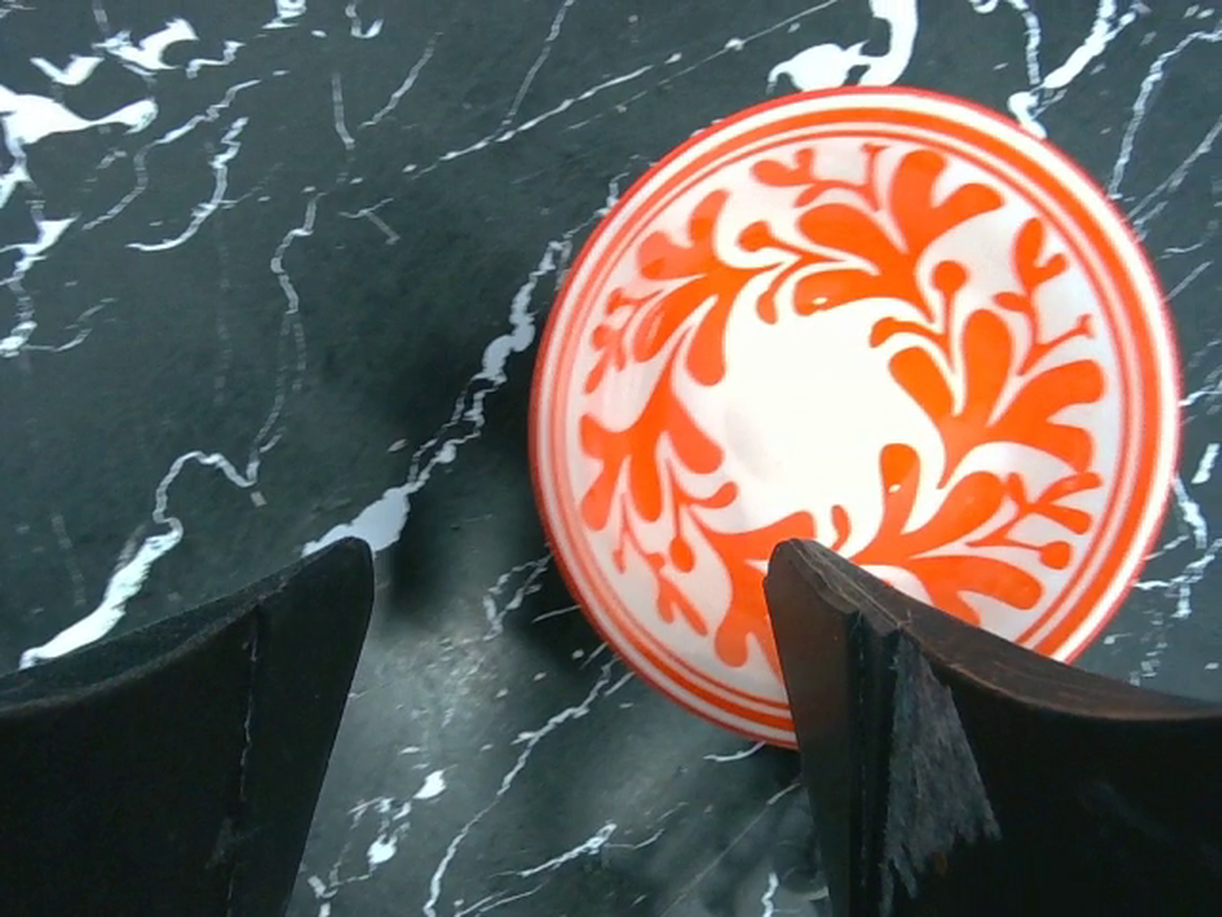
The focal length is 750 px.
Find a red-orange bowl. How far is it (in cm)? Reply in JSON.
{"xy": [860, 392], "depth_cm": 16.9}
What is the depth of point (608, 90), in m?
0.178
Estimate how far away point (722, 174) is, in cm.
13.4
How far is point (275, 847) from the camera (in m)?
0.103
